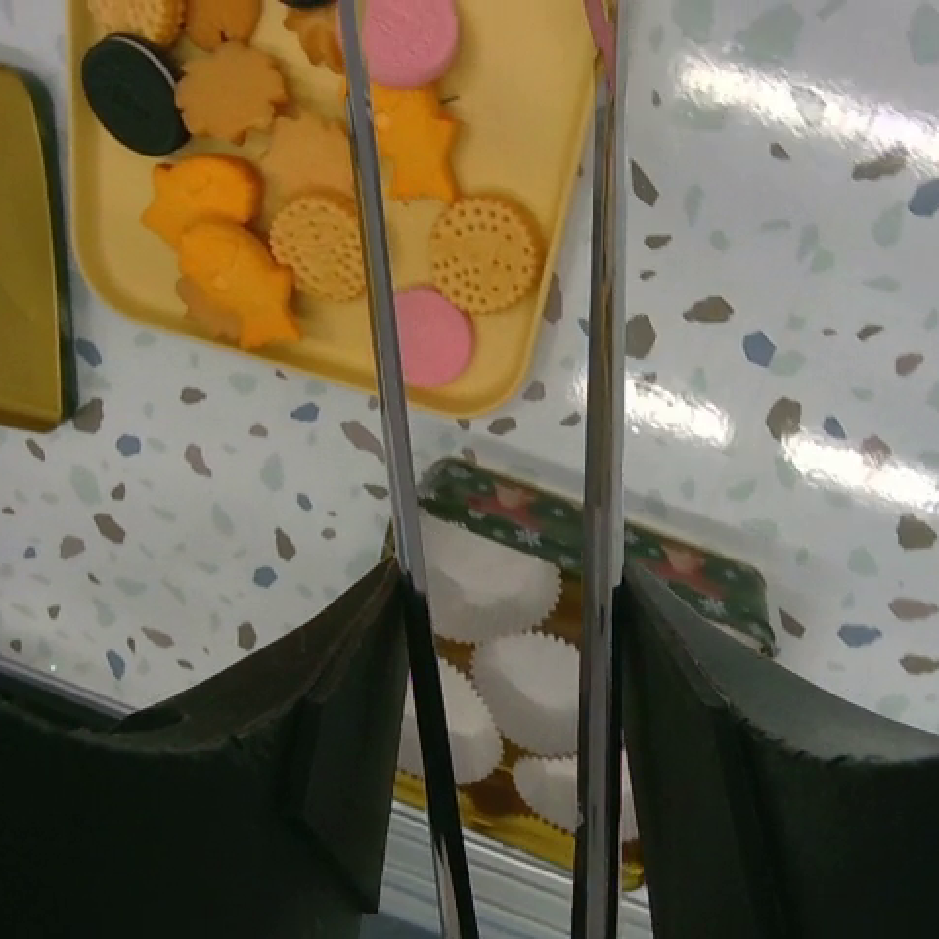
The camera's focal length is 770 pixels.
Operator: Suppose someone mistakenly exchanged the positions of the orange fish-shaped cookie at pixel (225, 263) and the round lattice biscuit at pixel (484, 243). Would the round lattice biscuit end up on the left or right of the orange fish-shaped cookie at pixel (225, 263) from this camera's view?
Robot: left
Operator: Which has less clearance from the photo's top edge, the black cookie at pixel (126, 77) or the round lattice biscuit?
Robot: the black cookie
Operator: If you scatter-plot the objects' pixel coordinates on matplotlib's default y-up axes without inverting them, which of the black cookie at pixel (126, 77) or the round lattice biscuit is plotted higher?
Robot: the round lattice biscuit
Operator: If the orange fish-shaped cookie at pixel (225, 263) is dragged toward the round lattice biscuit, which side of the orange fish-shaped cookie at pixel (225, 263) trails, right or left?
Robot: left
